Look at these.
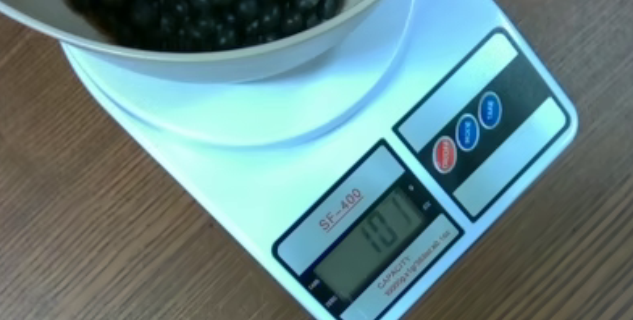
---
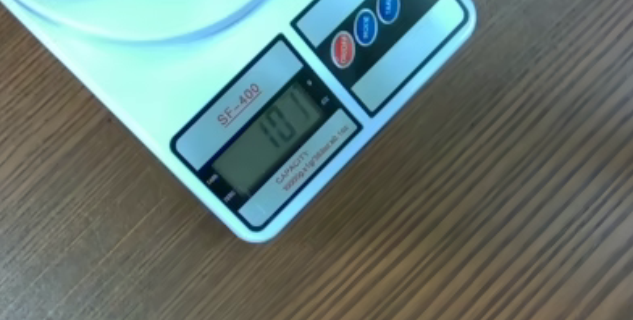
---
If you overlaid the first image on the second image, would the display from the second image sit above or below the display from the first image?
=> Above.
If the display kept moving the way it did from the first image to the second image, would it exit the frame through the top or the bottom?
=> The top.
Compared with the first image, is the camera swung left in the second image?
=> No.
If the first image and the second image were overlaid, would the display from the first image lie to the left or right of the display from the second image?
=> Right.
